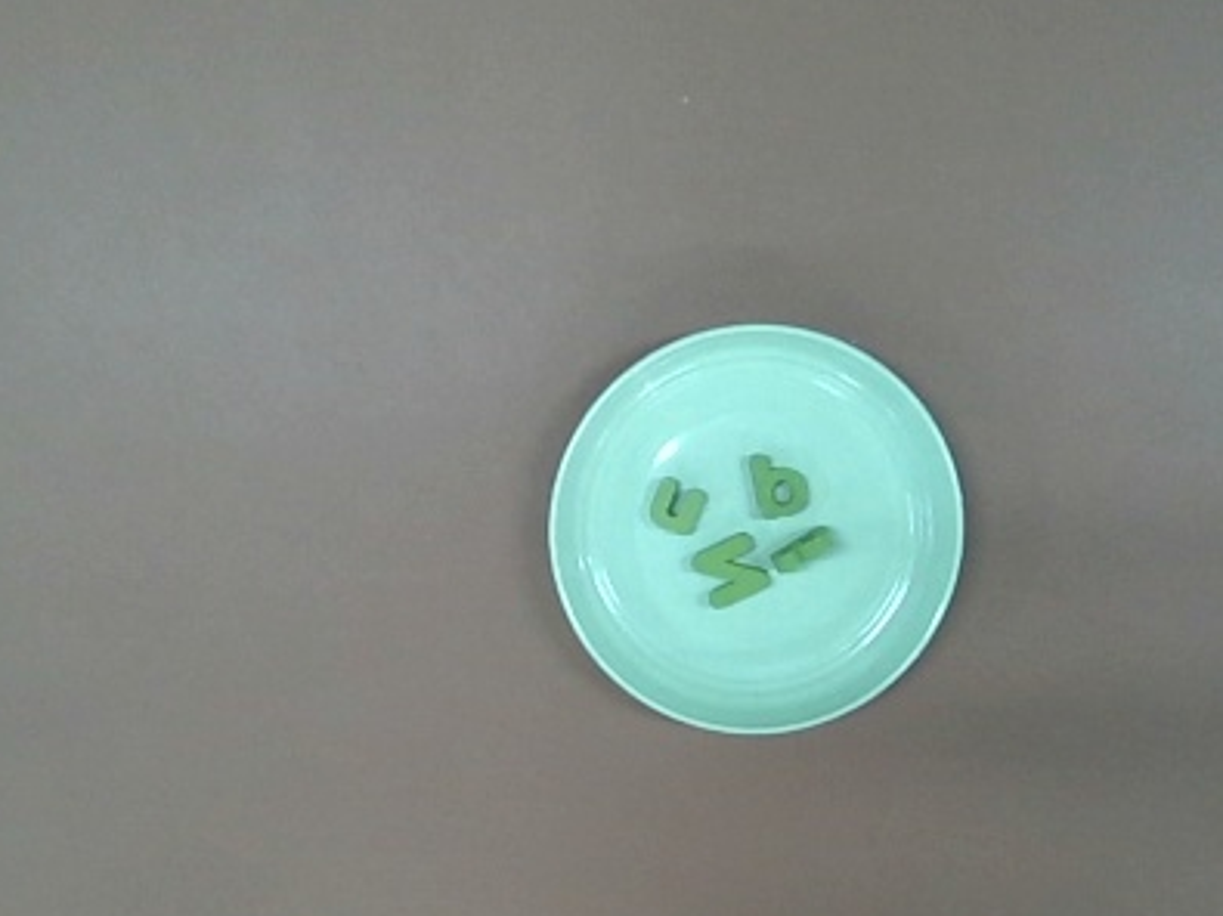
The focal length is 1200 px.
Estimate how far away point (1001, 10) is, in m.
0.556
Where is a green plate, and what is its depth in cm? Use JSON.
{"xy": [757, 487], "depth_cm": 59.8}
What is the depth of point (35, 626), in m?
0.640
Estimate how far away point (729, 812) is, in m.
0.638
